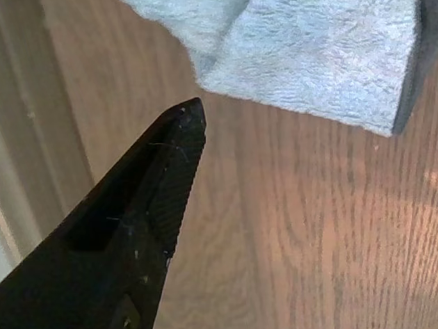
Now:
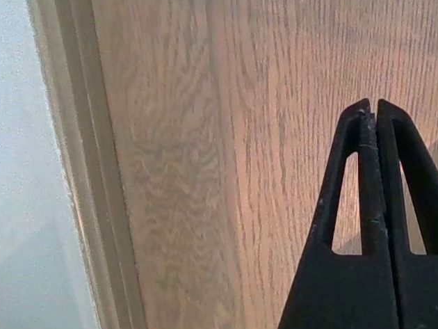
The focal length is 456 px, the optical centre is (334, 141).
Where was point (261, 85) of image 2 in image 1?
[312, 245]
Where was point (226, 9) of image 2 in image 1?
[264, 154]
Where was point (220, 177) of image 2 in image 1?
out of view
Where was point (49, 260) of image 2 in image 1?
out of view
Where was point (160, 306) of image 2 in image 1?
out of view
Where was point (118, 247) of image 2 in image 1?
out of view
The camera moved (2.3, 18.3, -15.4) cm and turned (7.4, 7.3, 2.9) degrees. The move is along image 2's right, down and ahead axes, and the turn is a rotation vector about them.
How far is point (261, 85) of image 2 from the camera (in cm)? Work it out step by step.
In image 1: (312, 245)
Lens distortion: small
Without the rotation = (312, 245) rotated by (-7.4, -7.3, -2.9) degrees = (258, 314)
Parallax in y = 314 - 85 = 229 px
Pixels from centre = 314 - 141 = 173 px
Depth = (focal length · move down - pixels from centre · move ahead) / parallax = (456 · 18.3 - 173 · (-15.4)) / 229 = (8344.8 - (-2664.2)) / 229 = 11009 / 229 = 48.1 cm
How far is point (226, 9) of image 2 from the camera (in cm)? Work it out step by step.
In image 1: (264, 154)
Lens distortion: small
Without the rotation = (264, 154) rotated by (-7.4, -7.3, -2.9) degrees = (204, 220)
Parallax in y = 220 - 9 = 211 px
Pixels from centre = 220 - 141 = 79 px
Depth = (focal length · move down - pixels from centre · move ahead) / parallax = (456 · 18.3 - 79 · (-15.4)) / 211 = (8344.8 - (-1216.6)) / 211 = 9561.4 / 211 = 45.3 cm
